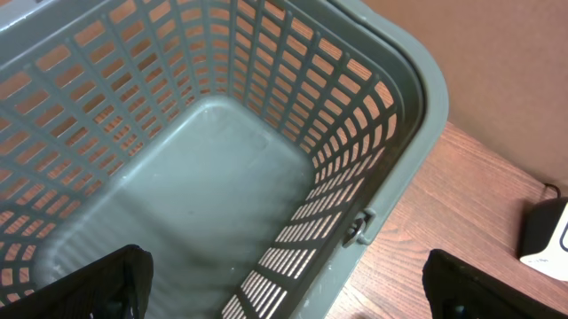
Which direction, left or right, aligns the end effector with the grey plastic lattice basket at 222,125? left
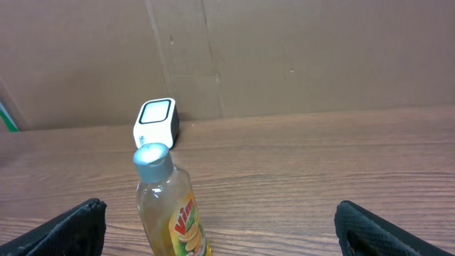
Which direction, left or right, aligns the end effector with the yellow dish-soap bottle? left
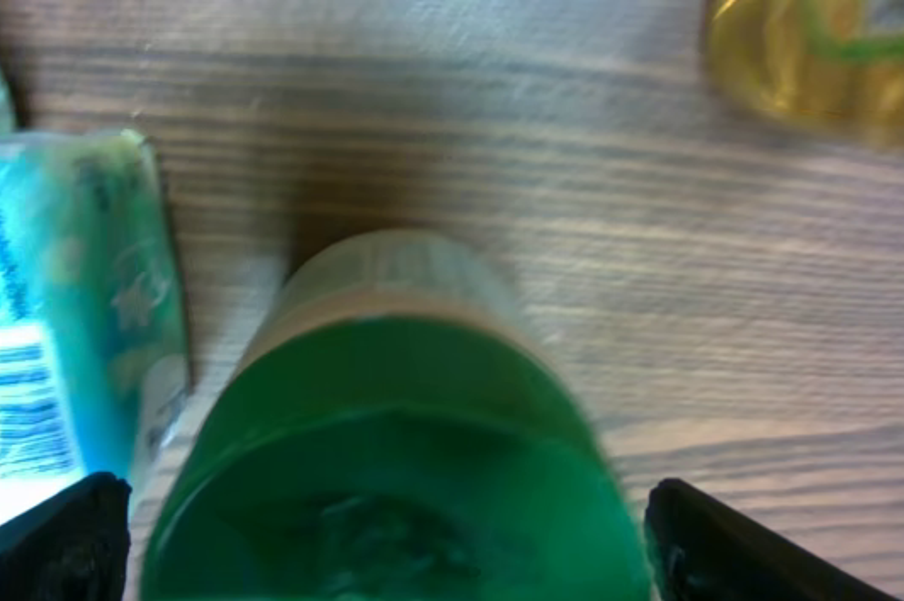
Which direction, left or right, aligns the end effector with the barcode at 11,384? left
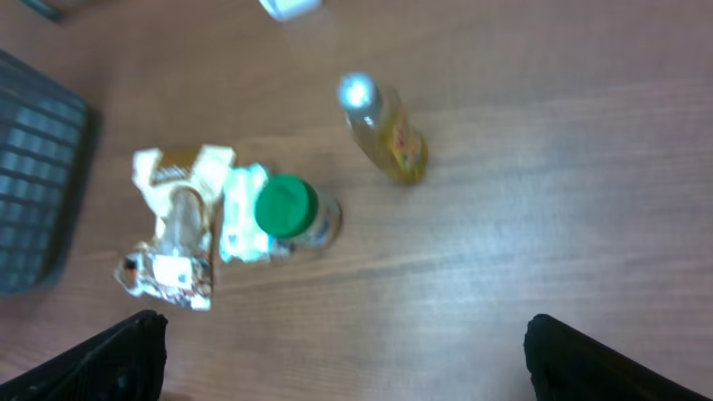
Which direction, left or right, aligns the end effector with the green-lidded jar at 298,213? left
